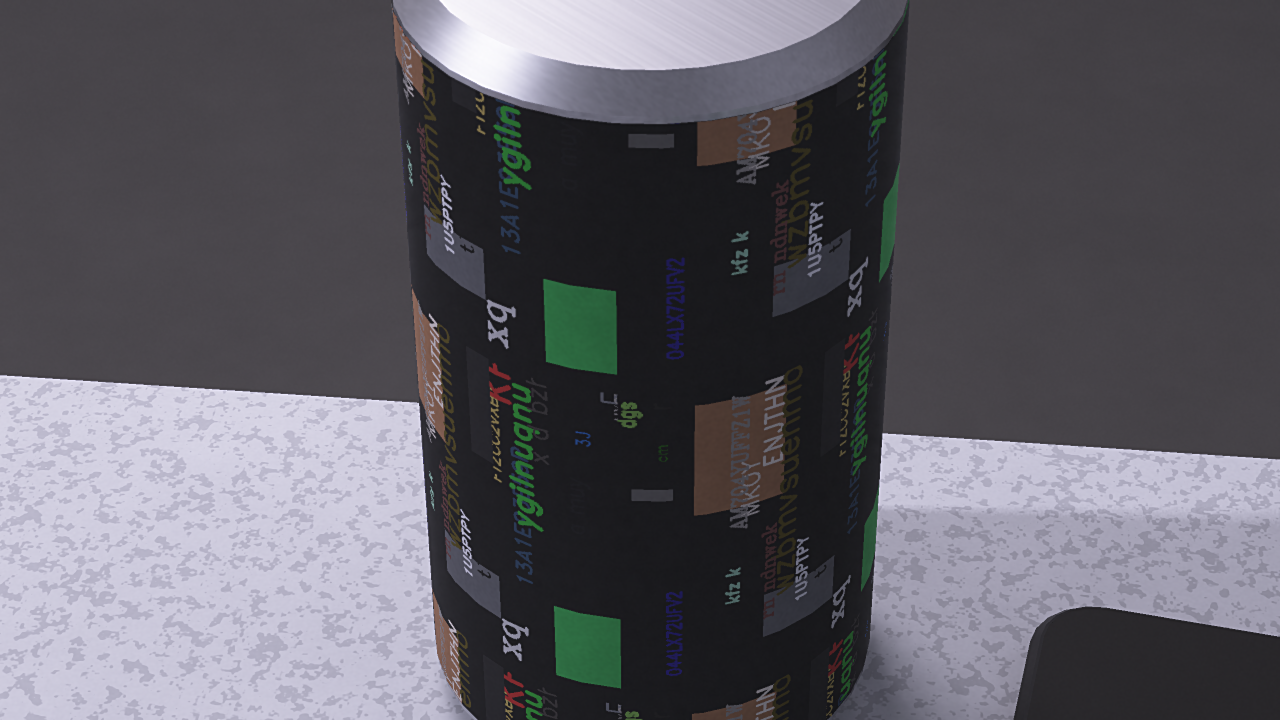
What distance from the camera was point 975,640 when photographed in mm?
432

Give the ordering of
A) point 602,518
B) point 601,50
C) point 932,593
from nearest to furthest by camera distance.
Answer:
point 601,50
point 602,518
point 932,593

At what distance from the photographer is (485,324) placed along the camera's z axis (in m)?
0.36

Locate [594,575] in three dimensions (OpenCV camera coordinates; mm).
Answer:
(-6, 29, 379)

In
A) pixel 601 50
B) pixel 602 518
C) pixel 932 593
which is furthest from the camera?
pixel 932 593

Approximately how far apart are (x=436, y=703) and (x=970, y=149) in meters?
1.24

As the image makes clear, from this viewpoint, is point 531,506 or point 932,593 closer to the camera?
point 531,506

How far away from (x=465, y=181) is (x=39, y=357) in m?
1.17

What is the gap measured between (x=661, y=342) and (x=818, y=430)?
0.03 metres

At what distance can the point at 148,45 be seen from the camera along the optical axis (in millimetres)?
1726

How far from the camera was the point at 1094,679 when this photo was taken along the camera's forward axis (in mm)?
413

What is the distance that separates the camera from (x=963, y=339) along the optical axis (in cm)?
149.0

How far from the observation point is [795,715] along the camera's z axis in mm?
404

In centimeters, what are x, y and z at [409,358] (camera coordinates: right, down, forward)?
(-12.1, -0.1, 148.0)

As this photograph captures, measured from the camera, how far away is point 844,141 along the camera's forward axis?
34.7 cm

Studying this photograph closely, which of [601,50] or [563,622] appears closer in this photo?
[601,50]

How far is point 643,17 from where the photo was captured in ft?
1.12

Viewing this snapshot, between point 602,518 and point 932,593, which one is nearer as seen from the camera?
point 602,518

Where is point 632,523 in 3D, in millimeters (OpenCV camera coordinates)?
(-1, 22, 372)

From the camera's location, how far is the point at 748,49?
1.104 ft

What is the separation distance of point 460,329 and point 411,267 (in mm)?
16

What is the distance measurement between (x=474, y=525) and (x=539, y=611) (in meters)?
0.01

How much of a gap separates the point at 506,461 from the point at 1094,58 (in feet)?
4.53
